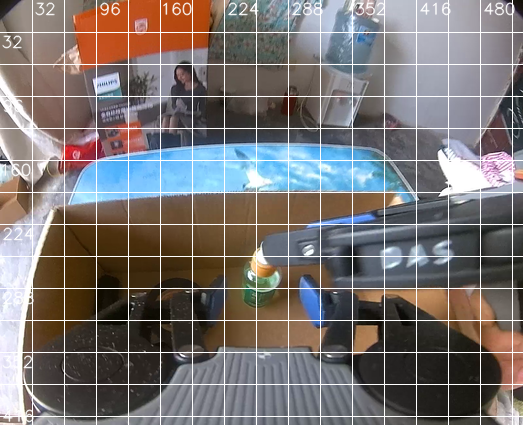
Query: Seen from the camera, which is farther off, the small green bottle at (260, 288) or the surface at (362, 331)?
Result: The surface at (362, 331).
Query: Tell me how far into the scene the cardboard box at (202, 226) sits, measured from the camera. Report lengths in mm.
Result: 212 mm.
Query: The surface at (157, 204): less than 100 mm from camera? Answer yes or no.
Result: No.
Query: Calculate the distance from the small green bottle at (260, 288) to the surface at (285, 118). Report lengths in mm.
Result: 1397 mm.
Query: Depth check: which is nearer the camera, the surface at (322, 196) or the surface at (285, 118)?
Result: The surface at (322, 196).
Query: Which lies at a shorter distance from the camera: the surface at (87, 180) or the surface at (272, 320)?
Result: The surface at (272, 320).
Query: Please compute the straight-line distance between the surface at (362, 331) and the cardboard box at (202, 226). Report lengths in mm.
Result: 206 mm.
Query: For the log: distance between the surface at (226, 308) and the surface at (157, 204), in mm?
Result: 129 mm.
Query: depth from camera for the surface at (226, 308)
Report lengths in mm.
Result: 242 mm.
